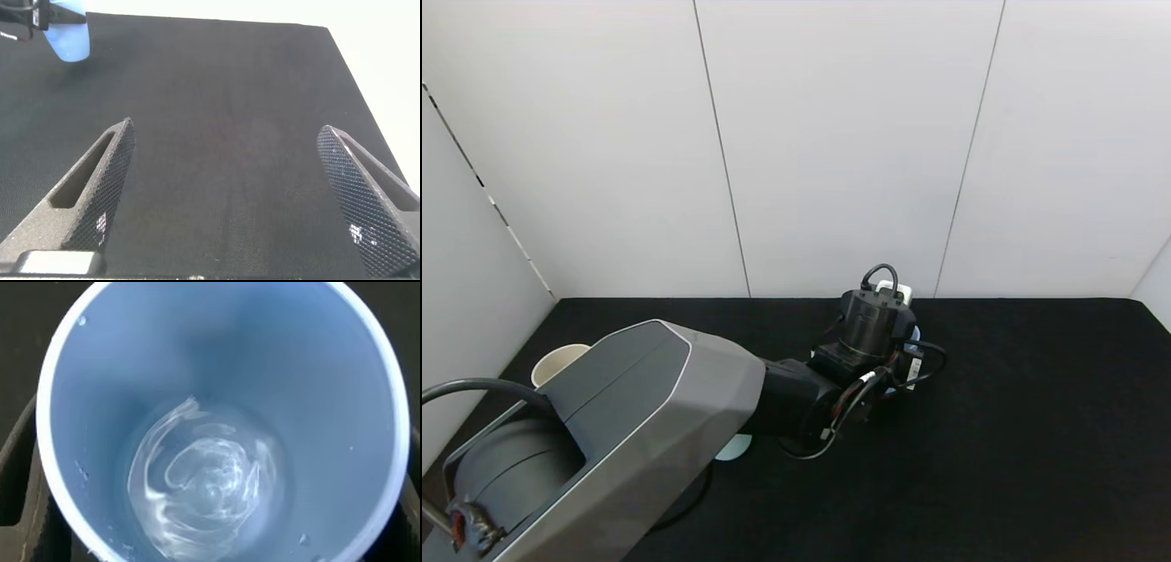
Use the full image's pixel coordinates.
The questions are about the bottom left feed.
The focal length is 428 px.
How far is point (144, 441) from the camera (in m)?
0.131
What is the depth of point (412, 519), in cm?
7.9
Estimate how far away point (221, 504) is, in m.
0.126
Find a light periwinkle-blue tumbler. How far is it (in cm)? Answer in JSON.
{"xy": [221, 351], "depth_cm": 11.4}
